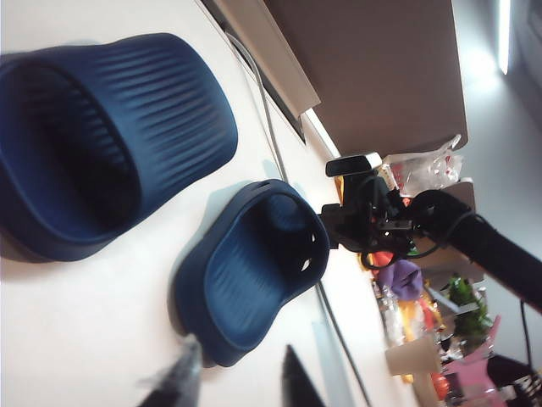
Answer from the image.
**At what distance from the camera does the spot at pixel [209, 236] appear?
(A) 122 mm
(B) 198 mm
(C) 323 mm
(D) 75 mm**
(C) 323 mm

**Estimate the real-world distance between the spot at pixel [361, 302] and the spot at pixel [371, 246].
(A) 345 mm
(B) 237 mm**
(A) 345 mm

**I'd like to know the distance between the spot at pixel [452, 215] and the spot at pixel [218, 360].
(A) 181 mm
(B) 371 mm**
(B) 371 mm

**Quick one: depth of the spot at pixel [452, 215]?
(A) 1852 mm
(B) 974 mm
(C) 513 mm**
(C) 513 mm

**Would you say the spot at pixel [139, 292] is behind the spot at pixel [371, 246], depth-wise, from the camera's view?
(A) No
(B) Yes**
(A) No

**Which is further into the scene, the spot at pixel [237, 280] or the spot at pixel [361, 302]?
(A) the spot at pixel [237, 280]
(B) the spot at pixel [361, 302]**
(B) the spot at pixel [361, 302]

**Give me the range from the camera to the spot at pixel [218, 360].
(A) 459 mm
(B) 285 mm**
(B) 285 mm

